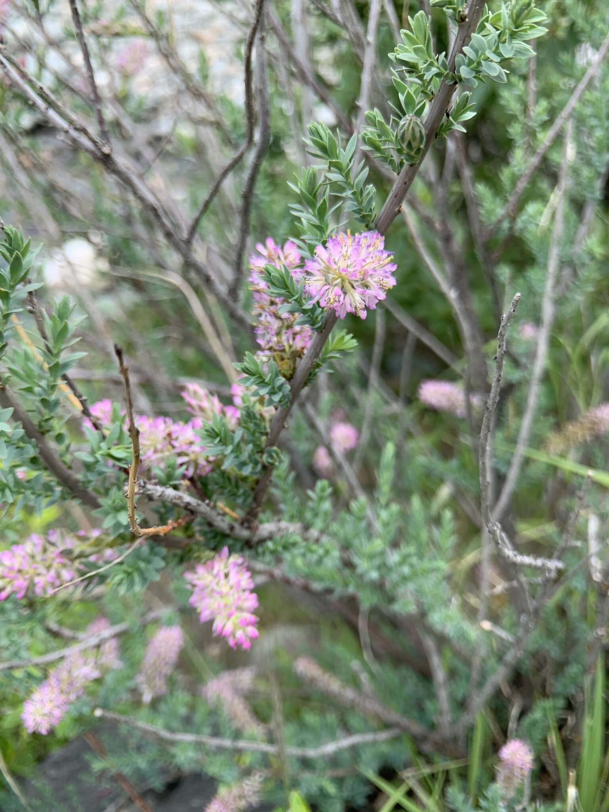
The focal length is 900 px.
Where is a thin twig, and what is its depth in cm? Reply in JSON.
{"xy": [540, 339], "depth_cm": 38.1}
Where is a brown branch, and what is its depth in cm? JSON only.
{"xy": [254, 745], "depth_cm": 35.3}
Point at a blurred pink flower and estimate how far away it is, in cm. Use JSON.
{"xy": [68, 683], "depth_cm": 33.0}
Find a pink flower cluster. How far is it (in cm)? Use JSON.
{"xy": [175, 432], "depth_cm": 27.4}
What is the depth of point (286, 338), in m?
0.257
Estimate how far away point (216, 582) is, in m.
0.263
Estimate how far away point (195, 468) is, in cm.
27.6
